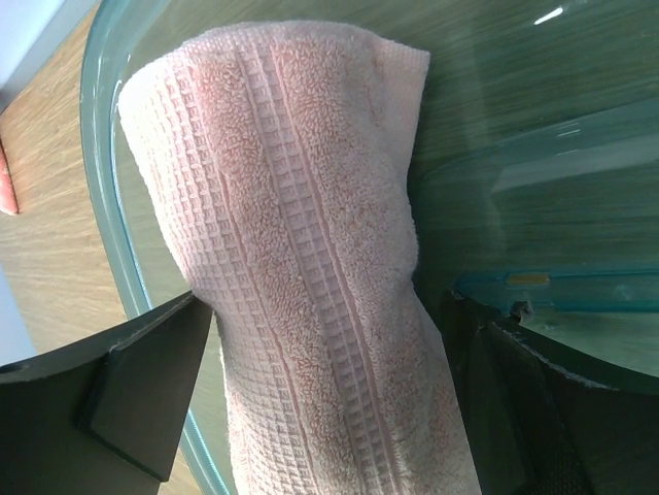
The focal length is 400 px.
Check whether the distance from the camera to the spot at pixel column 508, row 131 exceeds 30 cm. Reply YES or NO. Answer: NO.
Based on this photo, what's the distance between the spot at pixel column 191, row 376 and the spot at pixel column 337, row 83, in centimeters? Reply in plain English. Answer: A string stretched from the spot at pixel column 191, row 376 to the spot at pixel column 337, row 83 would measure 10.0 cm.
What depth does the camera see the spot at pixel column 310, row 238 at, in centimeters? Reply in plain English. Answer: As far as I can tell, the spot at pixel column 310, row 238 is 11.3 cm from the camera.
distance camera the spot at pixel column 337, row 83
In centimeters, please. Reply in plain English. Answer: Seen from the camera, the spot at pixel column 337, row 83 lies at a depth of 11.2 cm.
the depth at the spot at pixel column 471, row 273, in centimeters? Reply in plain English. Answer: Along the camera's viewing axis, the spot at pixel column 471, row 273 is 16.0 cm out.
closer to camera: the spot at pixel column 191, row 376 or the spot at pixel column 418, row 210? Reply in plain English. Answer: Comparing how far the spot at pixel column 191, row 376 and the spot at pixel column 418, row 210 are from the camera, the nearer is the spot at pixel column 191, row 376.
In the actual world, the spot at pixel column 508, row 131 is how far from the spot at pixel column 172, row 458, in centimeters? Reply in plain English. Answer: The vector from the spot at pixel column 508, row 131 to the spot at pixel column 172, row 458 has a length of 14.7 cm.
Kindly provide the distance between the spot at pixel column 418, row 210 and the spot at pixel column 310, row 238. In centimeters, please. Reply in plain English. Answer: The vector from the spot at pixel column 418, row 210 to the spot at pixel column 310, row 238 has a length of 6.9 cm.
